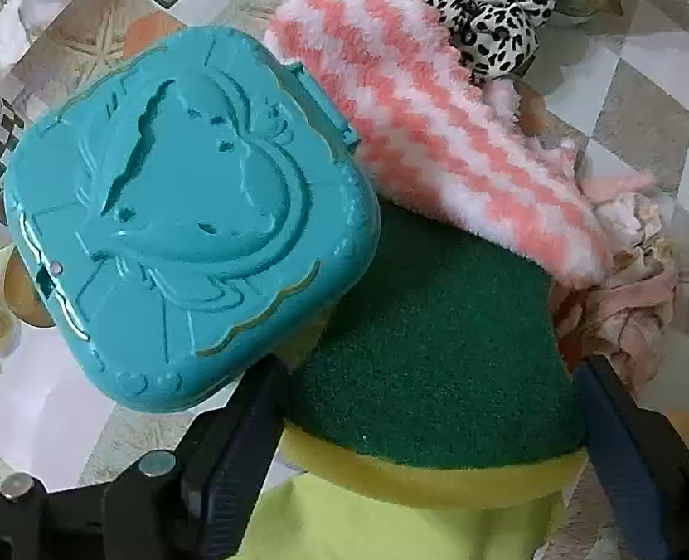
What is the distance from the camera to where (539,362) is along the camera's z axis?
0.11m

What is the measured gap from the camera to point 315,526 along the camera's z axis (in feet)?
0.57

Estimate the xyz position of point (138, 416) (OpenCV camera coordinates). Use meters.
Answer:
(-0.079, 0.052, 0.178)

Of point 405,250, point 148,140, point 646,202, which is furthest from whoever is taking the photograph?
point 646,202

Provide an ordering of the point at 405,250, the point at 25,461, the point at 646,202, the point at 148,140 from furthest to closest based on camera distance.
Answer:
the point at 646,202
the point at 25,461
the point at 405,250
the point at 148,140

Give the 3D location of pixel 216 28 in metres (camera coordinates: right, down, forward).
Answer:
(-0.035, -0.063, 0.117)

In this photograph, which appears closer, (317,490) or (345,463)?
(345,463)

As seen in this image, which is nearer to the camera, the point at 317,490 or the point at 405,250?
the point at 405,250

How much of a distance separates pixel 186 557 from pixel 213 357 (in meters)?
0.04

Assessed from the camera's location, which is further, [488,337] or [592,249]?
[592,249]

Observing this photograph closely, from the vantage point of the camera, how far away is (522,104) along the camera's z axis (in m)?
0.22

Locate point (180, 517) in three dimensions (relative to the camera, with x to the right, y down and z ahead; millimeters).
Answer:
(-29, 40, 76)

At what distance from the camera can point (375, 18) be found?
16.8cm

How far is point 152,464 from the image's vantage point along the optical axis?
8.2 cm

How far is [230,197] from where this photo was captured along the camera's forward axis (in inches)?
4.21

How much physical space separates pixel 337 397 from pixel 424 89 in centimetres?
12.9

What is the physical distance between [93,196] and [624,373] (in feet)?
0.64

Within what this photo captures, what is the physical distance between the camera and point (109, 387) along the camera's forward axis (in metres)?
0.10

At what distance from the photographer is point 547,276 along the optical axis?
140 mm

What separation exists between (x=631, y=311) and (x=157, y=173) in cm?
17.7

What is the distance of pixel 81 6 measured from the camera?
179 millimetres

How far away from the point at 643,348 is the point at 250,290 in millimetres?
162

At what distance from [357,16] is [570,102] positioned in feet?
0.41
